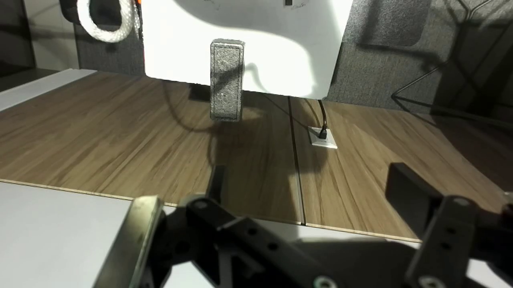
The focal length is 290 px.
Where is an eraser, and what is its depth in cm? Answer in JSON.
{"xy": [227, 82], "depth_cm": 43.5}
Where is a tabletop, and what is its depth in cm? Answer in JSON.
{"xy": [256, 155], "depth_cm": 82.6}
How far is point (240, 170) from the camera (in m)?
0.747
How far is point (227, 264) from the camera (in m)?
0.098
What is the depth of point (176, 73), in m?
0.475
